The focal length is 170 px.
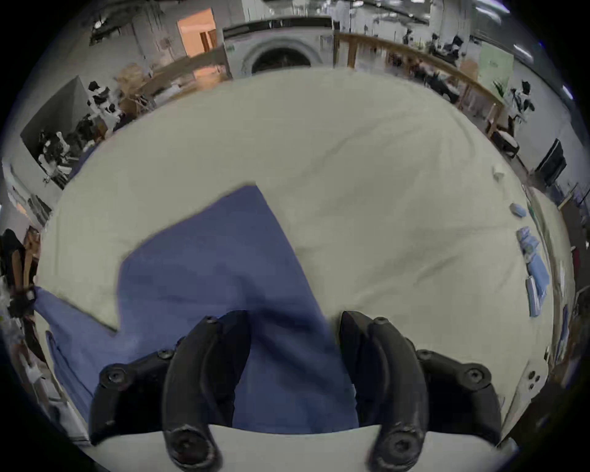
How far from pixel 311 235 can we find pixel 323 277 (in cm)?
3.4

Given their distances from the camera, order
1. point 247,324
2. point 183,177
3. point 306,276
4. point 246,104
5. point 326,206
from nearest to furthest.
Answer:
point 247,324 → point 306,276 → point 326,206 → point 183,177 → point 246,104

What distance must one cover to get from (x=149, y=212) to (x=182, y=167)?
73 millimetres

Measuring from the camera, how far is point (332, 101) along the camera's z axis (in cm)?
23.5

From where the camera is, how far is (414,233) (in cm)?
12.9

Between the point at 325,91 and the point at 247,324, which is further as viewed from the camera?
the point at 325,91

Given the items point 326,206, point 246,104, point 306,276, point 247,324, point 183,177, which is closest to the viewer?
point 247,324

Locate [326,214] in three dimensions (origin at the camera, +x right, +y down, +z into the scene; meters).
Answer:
(0.026, -0.018, 0.141)

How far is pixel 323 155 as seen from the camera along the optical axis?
0.172 meters

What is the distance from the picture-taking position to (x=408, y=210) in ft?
0.452

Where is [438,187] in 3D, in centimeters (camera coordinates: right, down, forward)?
(16.2, -5.5, 14.8)

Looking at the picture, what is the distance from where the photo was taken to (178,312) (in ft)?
0.341

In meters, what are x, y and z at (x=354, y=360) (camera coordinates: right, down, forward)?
(0.031, 0.064, 0.072)

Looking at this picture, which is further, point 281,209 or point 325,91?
point 325,91

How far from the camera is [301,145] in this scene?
0.600 ft

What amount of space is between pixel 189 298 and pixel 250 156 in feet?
0.517

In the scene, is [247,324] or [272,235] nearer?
[247,324]

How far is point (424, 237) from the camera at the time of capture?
0.414 ft

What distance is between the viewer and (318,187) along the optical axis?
15.4cm

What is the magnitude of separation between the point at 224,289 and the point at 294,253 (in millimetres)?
55

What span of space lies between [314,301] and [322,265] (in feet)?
0.088

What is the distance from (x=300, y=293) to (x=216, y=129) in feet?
0.875

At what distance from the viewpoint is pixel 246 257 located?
11.5 cm
